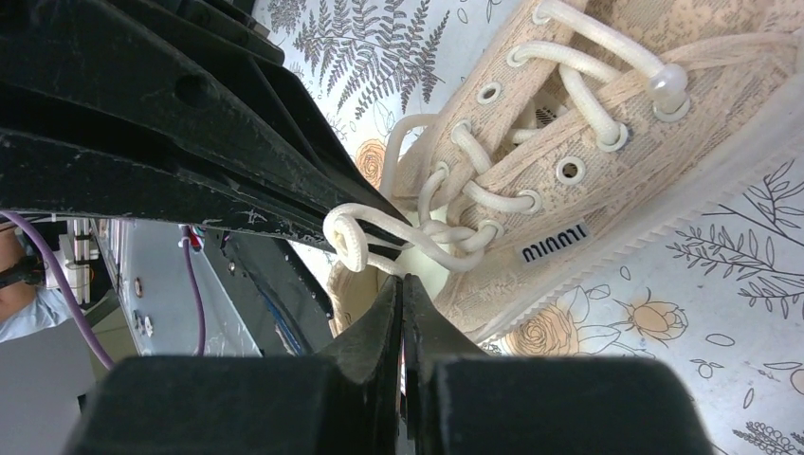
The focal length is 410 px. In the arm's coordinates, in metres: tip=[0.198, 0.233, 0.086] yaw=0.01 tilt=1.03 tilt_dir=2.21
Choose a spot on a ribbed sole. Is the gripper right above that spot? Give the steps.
Ribbed sole: at (772, 135)
Going straight down, the gripper lands at: (433, 275)
Gap right in the image ≈ 0.095 m
Gap up in the image ≈ 0.048 m
Image right, in the arm's axes = (cos(yaw), sin(yaw)) = (cos(0.01), sin(0.01)) = (1.000, 0.010)
Image up, in the arm's axes = (-sin(yaw), cos(yaw)) = (-0.010, 1.000)
Move = gap right × image right + gap up × image up = 0.095 × (1.000, 0.010) + 0.048 × (-0.010, 1.000) = (0.095, 0.049) m
New position = tip + move = (0.198, 0.233) + (0.095, 0.049) = (0.293, 0.282) m
Length of the move = √(0.095² + 0.049²) = 0.107 m
Lined up (within 0.02 m)? 0.107 ≥ 0.02, so no
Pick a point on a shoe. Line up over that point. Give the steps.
Shoe: at (621, 114)
Going straight down, the gripper lands at: (433, 275)
Gap right in the image ≈ 0.064 m
Gap up in the image ≈ 0.054 m
Image right, in the arm's axes = (cos(yaw), sin(yaw)) = (cos(0.01), sin(0.01)) = (1.000, 0.010)
Image up, in the arm's axes = (-sin(yaw), cos(yaw)) = (-0.010, 1.000)
Move = gap right × image right + gap up × image up = 0.064 × (1.000, 0.010) + 0.054 × (-0.010, 1.000) = (0.063, 0.055) m
New position = tip + move = (0.198, 0.233) + (0.063, 0.055) = (0.261, 0.288) m
Length of the move = √(0.063² + 0.055²) = 0.084 m
Lined up to begin with (within 0.02 m)? 0.084 ≥ 0.02, so no
